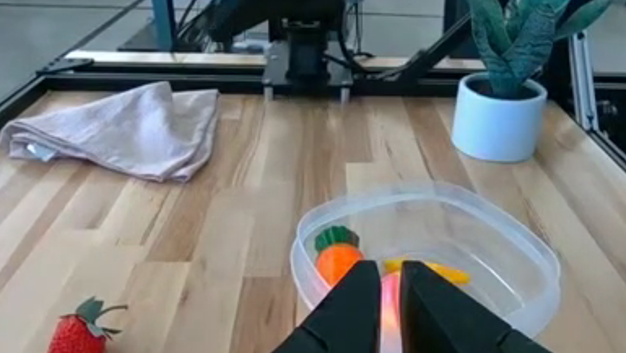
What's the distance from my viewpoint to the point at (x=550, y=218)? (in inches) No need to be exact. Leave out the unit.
19

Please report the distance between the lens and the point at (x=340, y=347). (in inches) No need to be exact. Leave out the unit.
3

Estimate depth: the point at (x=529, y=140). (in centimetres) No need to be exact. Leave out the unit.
57

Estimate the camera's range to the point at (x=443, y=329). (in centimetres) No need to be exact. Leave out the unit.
7

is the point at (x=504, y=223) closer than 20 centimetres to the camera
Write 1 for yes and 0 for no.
0

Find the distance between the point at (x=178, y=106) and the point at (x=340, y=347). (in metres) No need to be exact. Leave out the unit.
0.64

